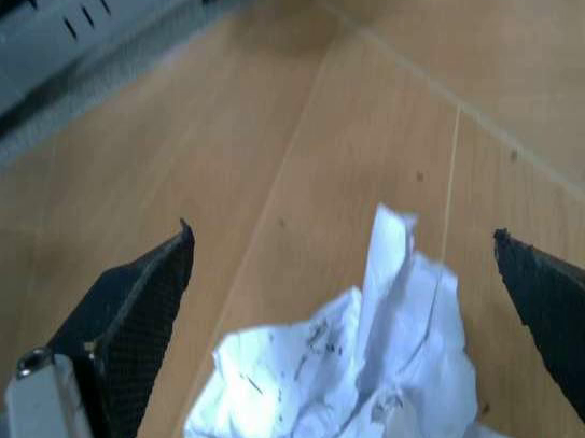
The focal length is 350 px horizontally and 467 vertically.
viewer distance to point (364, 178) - 268 mm
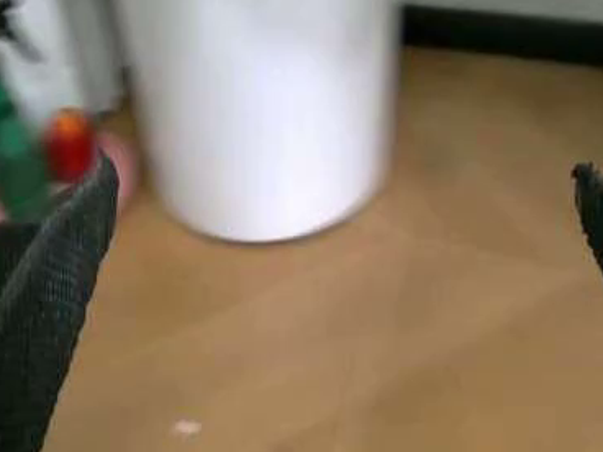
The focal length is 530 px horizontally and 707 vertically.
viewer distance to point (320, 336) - 585 mm
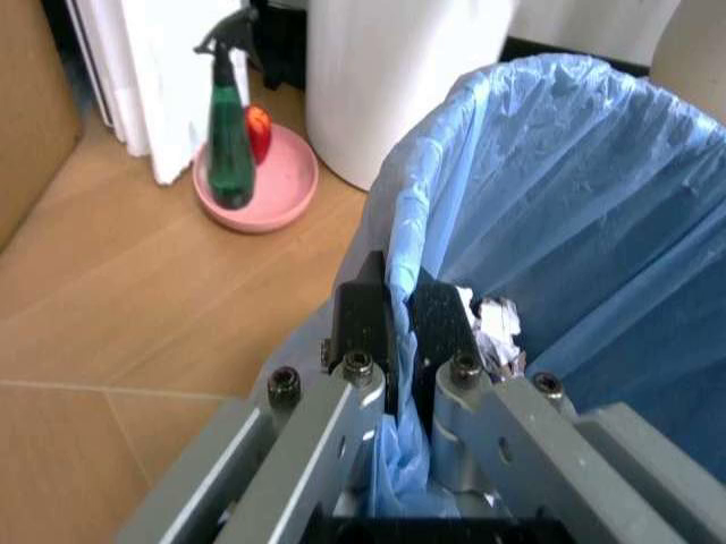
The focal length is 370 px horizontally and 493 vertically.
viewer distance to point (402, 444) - 93 mm
